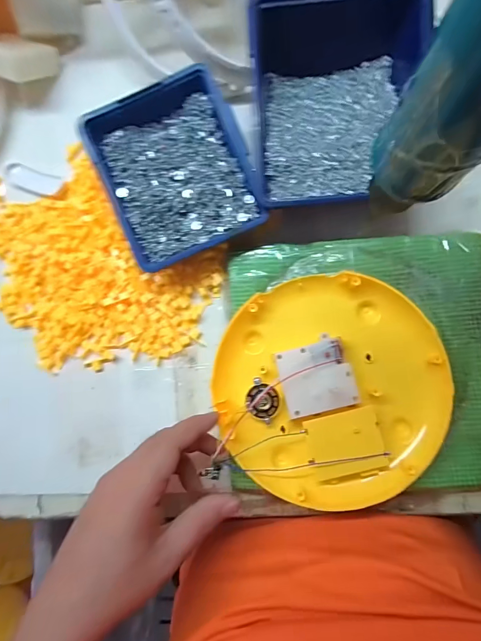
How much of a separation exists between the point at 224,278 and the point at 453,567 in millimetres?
303

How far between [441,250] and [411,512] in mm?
231

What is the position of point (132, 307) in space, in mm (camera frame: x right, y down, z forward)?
(-102, -12, 334)

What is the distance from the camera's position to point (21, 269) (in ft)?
1.153

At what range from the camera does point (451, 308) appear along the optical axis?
0.297 m

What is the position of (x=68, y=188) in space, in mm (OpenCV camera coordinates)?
(-170, -130, 356)

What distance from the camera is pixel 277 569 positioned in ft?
0.874

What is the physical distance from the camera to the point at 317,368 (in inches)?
10.67

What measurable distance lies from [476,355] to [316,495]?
0.181 meters

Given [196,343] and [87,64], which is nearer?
[196,343]

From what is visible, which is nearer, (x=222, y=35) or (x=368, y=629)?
(x=368, y=629)

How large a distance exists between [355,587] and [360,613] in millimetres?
16

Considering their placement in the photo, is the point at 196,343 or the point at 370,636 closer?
the point at 370,636

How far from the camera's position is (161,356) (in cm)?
33.2

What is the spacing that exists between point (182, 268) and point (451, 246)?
0.800 ft

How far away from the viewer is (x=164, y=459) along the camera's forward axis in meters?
0.238

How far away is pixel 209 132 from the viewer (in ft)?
1.023

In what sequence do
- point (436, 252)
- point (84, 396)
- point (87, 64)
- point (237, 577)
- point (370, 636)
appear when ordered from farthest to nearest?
1. point (87, 64)
2. point (84, 396)
3. point (436, 252)
4. point (237, 577)
5. point (370, 636)

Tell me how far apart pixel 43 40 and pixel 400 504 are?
0.553 metres

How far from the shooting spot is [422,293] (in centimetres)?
30.2

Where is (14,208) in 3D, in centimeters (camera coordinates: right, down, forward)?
(-22.7, -11.2, 36.4)

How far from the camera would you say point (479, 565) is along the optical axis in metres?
0.282

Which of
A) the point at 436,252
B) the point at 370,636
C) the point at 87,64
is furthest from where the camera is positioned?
the point at 87,64
